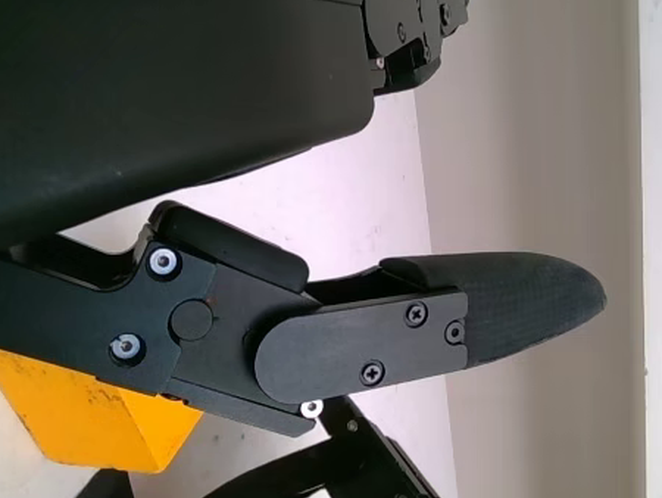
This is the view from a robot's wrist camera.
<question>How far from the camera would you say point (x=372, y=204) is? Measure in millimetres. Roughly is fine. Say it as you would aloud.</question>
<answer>Four hundred fifty-four millimetres.</answer>
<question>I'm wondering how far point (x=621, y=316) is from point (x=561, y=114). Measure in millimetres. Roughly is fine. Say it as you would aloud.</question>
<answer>Two hundred twenty-three millimetres.</answer>
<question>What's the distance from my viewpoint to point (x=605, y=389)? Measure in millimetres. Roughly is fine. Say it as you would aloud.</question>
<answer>Six hundred forty-four millimetres.</answer>
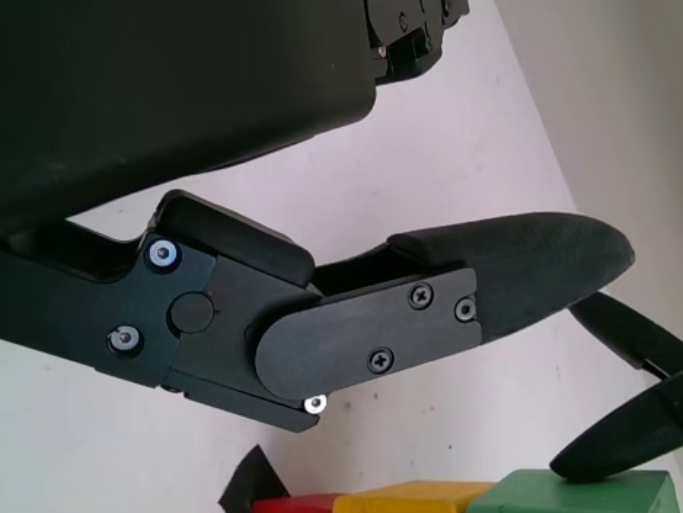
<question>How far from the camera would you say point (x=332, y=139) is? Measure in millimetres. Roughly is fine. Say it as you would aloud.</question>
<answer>Three hundred two millimetres.</answer>
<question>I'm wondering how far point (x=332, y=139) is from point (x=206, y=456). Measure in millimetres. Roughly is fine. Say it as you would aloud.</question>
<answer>One hundred seventy millimetres.</answer>
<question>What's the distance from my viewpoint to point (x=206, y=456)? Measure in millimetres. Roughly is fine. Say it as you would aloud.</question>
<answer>Two hundred twelve millimetres.</answer>
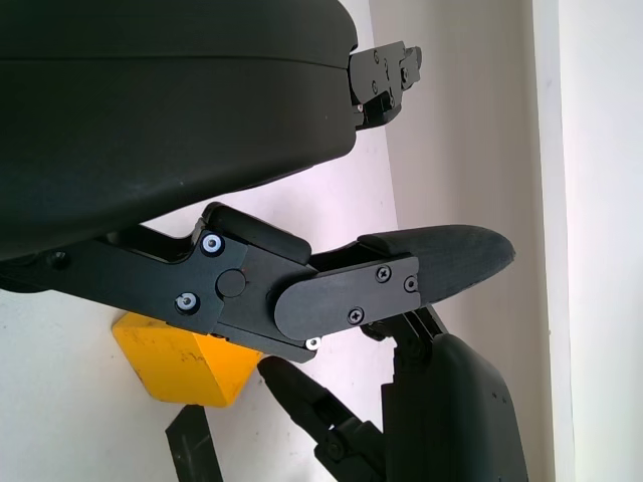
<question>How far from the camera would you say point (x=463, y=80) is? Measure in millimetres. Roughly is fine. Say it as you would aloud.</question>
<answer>Five hundred twenty-one millimetres.</answer>
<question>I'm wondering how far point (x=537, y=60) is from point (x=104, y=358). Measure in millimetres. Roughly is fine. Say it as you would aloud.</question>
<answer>Five hundred twenty-seven millimetres.</answer>
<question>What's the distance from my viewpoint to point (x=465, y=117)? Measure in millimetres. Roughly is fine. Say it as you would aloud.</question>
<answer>Five hundred thirty-five millimetres.</answer>
